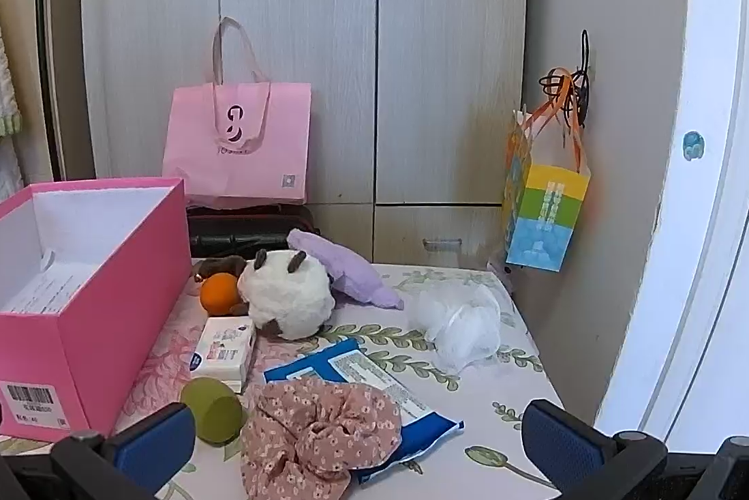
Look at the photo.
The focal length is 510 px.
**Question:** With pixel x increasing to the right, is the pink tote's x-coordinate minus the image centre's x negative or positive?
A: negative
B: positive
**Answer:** A

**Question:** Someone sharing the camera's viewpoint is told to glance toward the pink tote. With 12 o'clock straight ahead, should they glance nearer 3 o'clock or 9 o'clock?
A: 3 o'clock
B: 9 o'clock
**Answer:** B

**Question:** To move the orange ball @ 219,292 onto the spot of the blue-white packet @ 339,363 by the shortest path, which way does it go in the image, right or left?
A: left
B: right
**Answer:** B

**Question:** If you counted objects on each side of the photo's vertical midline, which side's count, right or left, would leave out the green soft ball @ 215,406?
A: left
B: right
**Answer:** B

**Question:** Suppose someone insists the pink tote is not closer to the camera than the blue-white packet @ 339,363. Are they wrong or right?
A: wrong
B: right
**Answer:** B

